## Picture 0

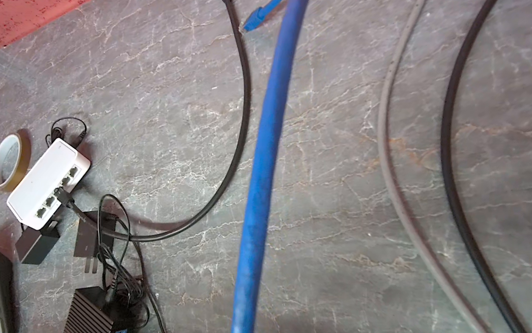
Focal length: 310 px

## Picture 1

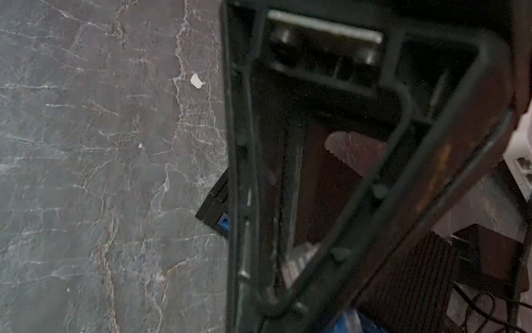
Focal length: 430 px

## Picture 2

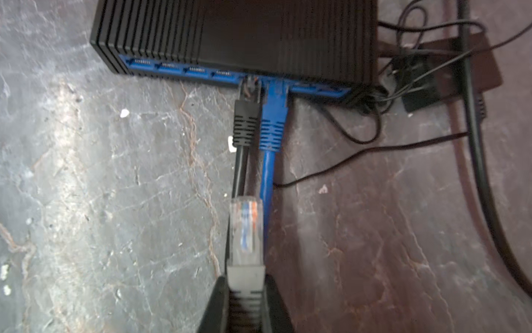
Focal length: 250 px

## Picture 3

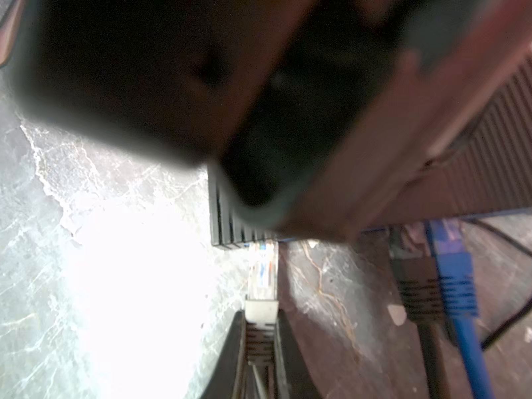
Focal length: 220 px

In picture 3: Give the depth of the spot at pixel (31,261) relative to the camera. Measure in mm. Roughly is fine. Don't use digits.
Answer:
One hundred two millimetres
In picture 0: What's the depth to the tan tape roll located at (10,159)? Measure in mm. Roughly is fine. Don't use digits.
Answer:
Four hundred eighty millimetres
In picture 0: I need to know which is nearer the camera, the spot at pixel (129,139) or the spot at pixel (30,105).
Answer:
The spot at pixel (129,139)
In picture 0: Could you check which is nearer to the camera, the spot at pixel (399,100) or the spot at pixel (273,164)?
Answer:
The spot at pixel (273,164)
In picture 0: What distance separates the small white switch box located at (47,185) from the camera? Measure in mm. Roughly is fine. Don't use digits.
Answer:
Three hundred sixty millimetres
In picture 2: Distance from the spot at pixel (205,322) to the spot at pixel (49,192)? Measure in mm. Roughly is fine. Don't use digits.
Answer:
One hundred eight millimetres
